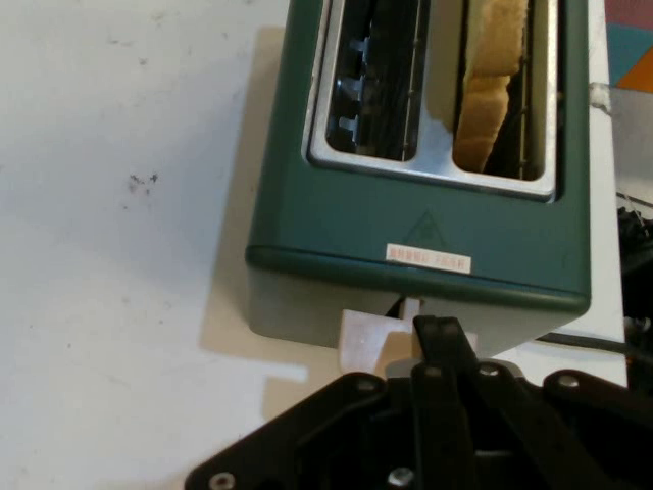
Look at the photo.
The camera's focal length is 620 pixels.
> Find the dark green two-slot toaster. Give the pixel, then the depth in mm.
(430, 225), 219 millimetres
